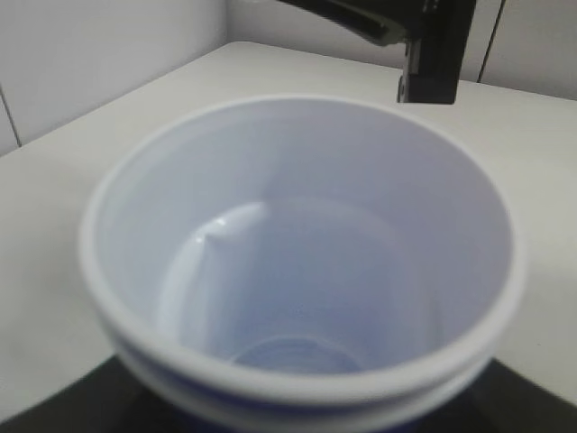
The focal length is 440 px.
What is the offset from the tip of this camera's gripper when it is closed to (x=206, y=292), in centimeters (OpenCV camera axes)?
(-2.2, -1.0, -1.3)

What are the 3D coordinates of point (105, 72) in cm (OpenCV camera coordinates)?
(-19.1, -13.5, 46.9)

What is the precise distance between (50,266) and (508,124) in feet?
1.525

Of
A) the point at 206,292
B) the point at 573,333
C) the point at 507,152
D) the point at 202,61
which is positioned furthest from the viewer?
the point at 202,61

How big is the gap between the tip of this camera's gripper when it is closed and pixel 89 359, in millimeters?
155

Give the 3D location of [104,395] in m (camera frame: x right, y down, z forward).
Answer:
(-0.029, 0.030, 0.070)

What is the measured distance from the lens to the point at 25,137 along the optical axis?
399 millimetres

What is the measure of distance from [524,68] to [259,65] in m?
0.348

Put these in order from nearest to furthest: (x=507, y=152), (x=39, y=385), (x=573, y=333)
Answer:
(x=39, y=385) < (x=573, y=333) < (x=507, y=152)

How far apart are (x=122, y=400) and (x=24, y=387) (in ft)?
0.606

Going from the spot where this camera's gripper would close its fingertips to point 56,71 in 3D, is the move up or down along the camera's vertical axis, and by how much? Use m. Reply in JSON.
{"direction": "up", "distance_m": 0.151}

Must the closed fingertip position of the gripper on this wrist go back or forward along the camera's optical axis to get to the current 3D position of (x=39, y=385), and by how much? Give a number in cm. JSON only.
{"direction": "forward", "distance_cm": 9.3}

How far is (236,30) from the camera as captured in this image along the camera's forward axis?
0.679m

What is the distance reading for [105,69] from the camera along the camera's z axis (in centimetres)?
46.6

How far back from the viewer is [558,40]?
553mm

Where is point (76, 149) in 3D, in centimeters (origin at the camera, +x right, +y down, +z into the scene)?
(-18.9, -4.7, 39.8)

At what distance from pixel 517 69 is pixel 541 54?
0.031 m

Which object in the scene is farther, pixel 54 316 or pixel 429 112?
pixel 429 112

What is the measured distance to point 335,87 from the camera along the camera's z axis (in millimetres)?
554

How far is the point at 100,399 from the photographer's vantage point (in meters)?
0.069

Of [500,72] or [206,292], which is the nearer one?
[206,292]

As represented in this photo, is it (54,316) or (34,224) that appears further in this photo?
(34,224)

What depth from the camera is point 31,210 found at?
0.323 m

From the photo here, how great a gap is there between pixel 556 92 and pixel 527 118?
0.395 ft

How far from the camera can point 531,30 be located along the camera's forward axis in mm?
559

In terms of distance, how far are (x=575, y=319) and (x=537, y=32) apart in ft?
1.391

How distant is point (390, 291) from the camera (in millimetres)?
110
